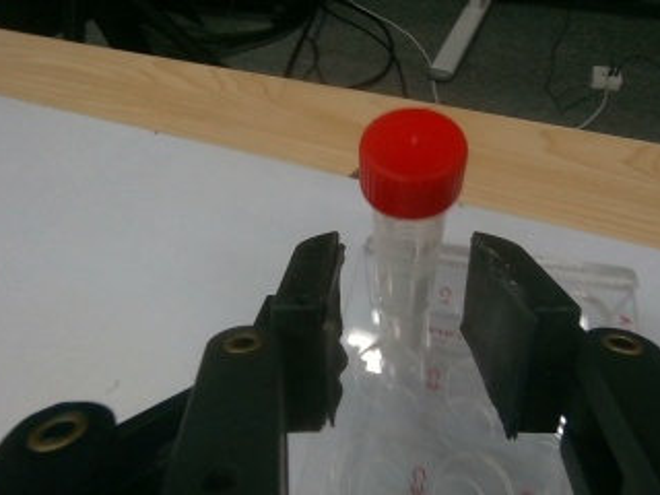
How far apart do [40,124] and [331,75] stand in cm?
113.8

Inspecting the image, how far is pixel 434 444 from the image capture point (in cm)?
16.2

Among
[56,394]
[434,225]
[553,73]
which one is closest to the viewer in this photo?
[434,225]

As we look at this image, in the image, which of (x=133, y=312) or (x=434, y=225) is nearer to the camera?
(x=434, y=225)

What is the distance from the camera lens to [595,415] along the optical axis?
2.55 inches

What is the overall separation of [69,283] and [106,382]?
6.4cm

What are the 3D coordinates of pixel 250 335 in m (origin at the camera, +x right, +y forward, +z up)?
(-0.012, 0.072, -0.014)

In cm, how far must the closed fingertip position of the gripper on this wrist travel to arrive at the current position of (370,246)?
11.2

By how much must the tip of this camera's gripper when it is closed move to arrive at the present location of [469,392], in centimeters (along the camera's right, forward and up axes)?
(3.7, 5.6, -4.9)

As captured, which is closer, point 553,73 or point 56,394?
point 56,394

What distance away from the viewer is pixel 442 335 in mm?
183

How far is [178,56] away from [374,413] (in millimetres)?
1492

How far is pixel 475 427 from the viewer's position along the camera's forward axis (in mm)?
161

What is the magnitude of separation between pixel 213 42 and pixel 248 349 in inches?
62.07

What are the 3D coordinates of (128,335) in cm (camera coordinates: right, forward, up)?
(-9.4, 21.7, -4.1)

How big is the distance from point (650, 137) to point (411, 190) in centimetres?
125.4

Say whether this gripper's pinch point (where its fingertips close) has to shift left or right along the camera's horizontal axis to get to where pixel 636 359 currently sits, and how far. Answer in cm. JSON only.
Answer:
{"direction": "right", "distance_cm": 2.9}

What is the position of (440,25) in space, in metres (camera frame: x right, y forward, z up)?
(0.359, 1.427, 0.720)

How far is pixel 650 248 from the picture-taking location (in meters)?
0.201

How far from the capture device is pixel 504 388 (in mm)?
82

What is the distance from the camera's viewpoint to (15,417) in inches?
7.98

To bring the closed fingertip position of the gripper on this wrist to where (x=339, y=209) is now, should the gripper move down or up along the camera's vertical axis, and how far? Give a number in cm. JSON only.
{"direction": "up", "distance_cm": 2.7}

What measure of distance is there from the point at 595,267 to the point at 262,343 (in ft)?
0.612

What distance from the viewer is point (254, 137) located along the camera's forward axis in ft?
1.037

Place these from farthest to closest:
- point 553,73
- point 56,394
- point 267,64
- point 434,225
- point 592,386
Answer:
point 267,64 → point 553,73 → point 56,394 → point 434,225 → point 592,386

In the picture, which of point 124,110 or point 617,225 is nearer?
point 617,225

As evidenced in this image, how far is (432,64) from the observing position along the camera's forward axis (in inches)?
51.58
